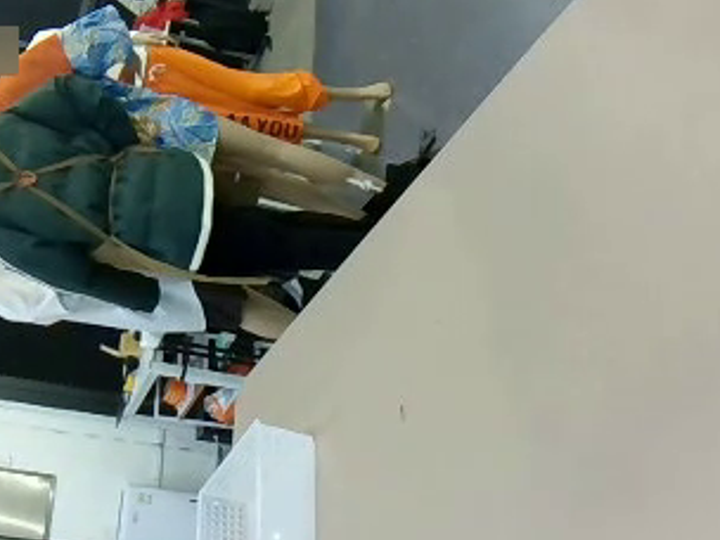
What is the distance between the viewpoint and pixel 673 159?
522 mm

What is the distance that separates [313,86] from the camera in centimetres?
314.5

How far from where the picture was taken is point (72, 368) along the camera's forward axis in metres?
4.433

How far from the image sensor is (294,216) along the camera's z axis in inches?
95.49

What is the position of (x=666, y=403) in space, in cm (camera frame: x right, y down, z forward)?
(18.2, 7.4, 48.2)

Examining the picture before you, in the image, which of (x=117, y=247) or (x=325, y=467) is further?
(x=117, y=247)

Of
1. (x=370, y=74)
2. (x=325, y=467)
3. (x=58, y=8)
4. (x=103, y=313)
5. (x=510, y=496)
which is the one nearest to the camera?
(x=510, y=496)

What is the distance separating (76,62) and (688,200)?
215.4 centimetres

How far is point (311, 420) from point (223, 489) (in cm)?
19.1

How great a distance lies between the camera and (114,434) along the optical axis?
14.316 ft

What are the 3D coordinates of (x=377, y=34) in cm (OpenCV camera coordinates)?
(8.2, -99.5, 353.8)

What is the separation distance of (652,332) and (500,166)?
0.253m

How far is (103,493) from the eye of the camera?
13.737ft

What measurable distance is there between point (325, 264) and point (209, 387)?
125.4 cm

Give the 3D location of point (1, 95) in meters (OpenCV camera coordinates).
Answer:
(-0.998, -0.519, 2.262)

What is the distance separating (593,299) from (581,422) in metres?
0.084

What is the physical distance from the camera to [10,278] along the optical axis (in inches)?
89.99

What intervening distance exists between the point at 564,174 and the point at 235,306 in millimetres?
2124

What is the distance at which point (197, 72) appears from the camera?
9.668 ft

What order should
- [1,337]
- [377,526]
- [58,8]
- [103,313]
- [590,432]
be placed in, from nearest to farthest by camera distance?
1. [590,432]
2. [377,526]
3. [103,313]
4. [1,337]
5. [58,8]

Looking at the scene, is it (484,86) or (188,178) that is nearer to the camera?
(188,178)

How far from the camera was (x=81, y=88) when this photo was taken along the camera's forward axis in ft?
7.353

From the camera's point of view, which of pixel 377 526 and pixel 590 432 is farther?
pixel 377 526
